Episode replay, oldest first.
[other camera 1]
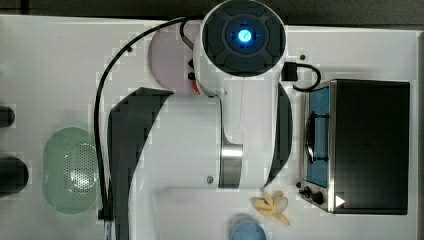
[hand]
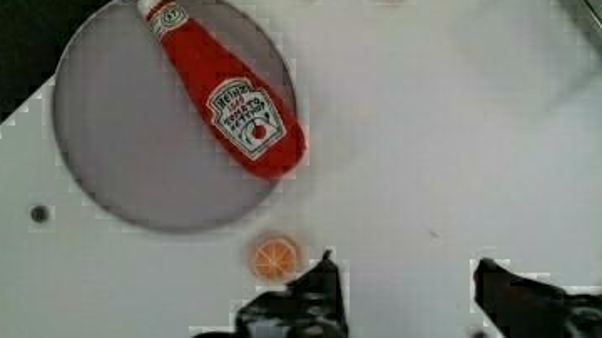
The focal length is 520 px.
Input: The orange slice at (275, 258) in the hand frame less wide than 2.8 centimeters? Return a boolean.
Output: false
